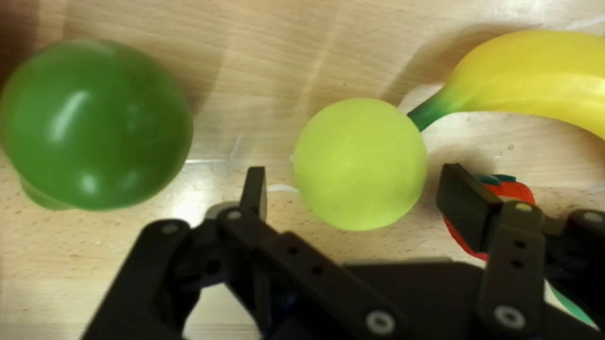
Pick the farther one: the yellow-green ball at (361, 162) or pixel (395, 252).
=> Pixel (395, 252).
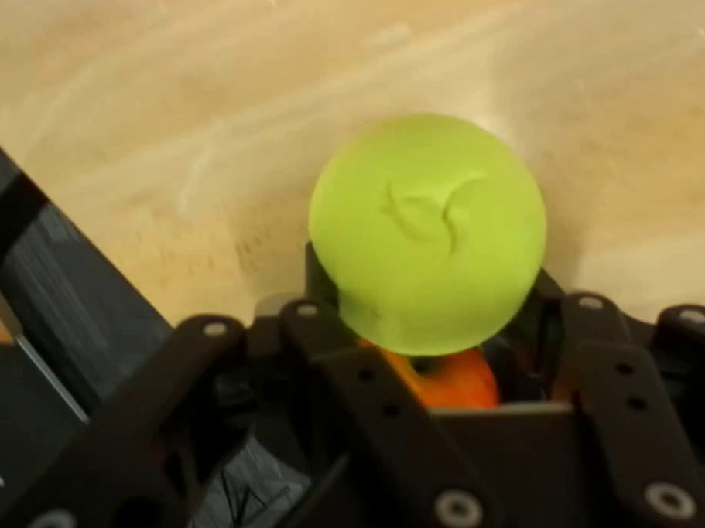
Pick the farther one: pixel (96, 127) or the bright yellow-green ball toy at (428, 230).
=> Pixel (96, 127).
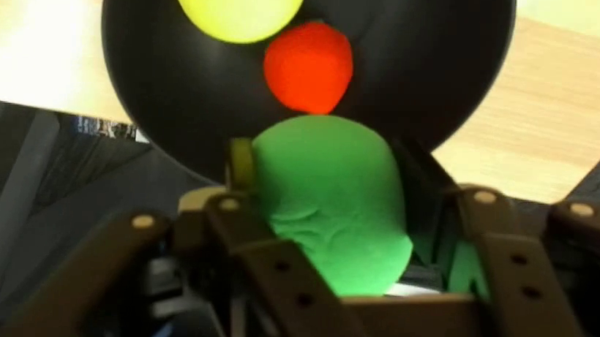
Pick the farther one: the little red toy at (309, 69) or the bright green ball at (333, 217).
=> The little red toy.
